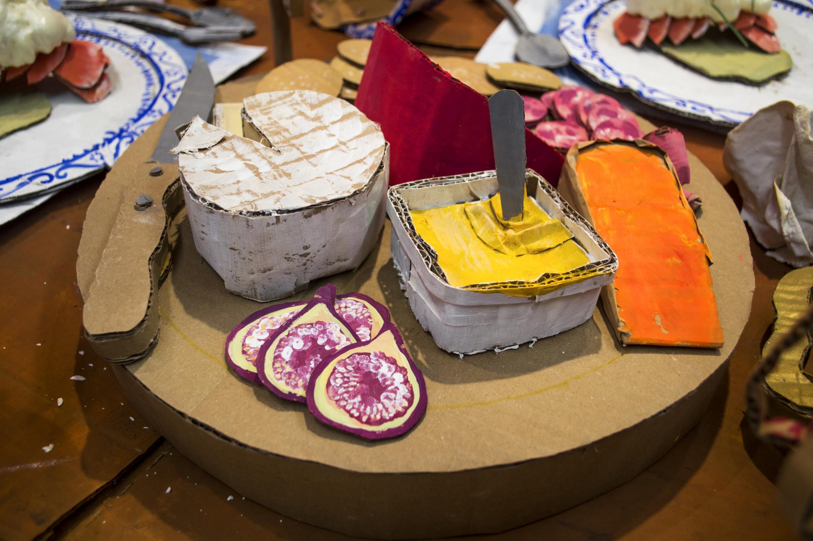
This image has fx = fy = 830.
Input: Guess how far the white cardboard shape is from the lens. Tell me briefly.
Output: Somewhere near 46.0 cm.
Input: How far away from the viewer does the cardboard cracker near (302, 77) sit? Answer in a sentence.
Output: The camera is 66.5 cm from the cardboard cracker near (302, 77).
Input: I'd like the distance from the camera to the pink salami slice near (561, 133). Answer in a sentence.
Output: The camera is 61.5 cm from the pink salami slice near (561, 133).
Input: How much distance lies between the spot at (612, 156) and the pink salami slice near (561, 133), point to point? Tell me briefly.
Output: Estimated: 7.6 cm.
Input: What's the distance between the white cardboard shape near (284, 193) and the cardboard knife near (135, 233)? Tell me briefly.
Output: Straight line: 9.1 cm.
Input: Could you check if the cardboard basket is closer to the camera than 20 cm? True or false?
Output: False.
